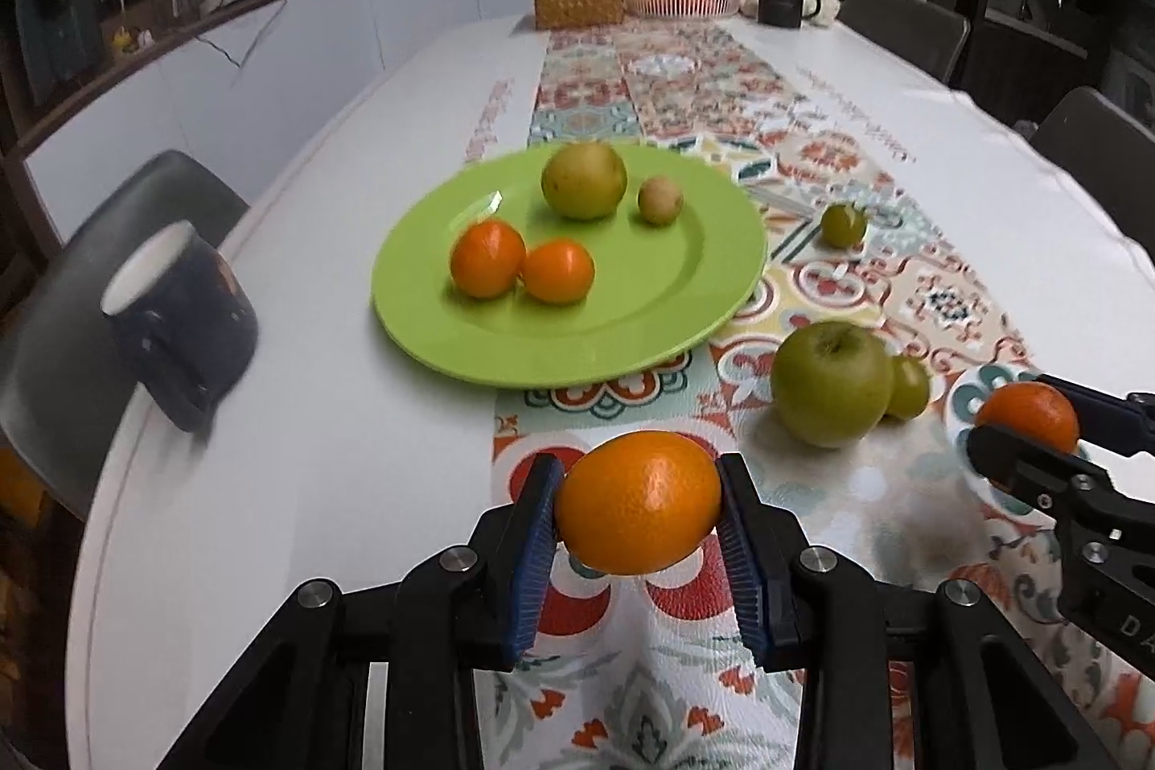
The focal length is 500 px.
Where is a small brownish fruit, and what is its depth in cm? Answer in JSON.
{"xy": [661, 199], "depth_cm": 27.6}
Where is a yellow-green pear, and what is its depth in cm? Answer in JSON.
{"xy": [585, 182], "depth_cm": 26.6}
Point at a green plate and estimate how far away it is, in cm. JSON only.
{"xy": [643, 319], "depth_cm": 22.5}
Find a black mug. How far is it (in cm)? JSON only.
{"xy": [784, 2], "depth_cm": 71.2}
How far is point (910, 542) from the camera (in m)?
0.159
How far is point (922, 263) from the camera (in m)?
0.272
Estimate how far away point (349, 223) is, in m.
0.329
